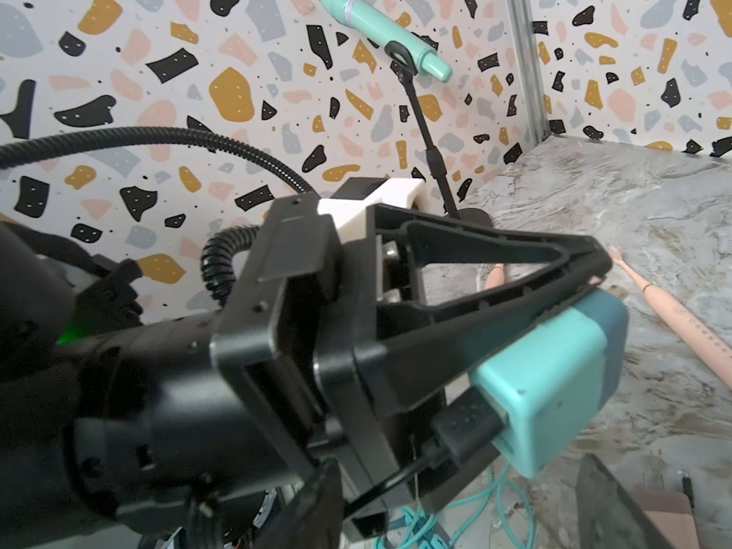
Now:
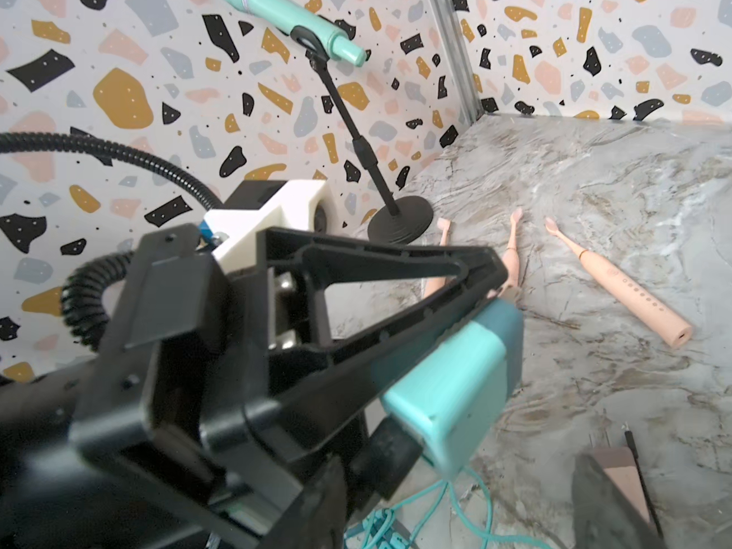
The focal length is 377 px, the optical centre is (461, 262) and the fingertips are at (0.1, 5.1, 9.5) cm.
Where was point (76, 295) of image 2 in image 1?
[214, 254]
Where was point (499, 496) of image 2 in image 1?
[542, 519]
